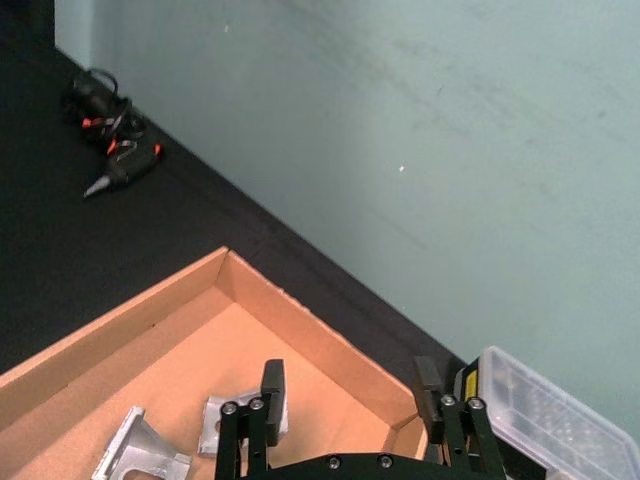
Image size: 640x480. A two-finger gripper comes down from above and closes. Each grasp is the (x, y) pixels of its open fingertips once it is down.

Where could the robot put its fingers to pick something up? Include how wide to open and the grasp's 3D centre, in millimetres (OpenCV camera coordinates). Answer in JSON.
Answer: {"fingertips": [[69, 117], [162, 134]], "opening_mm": 87, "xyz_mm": [-204, -116, 398]}

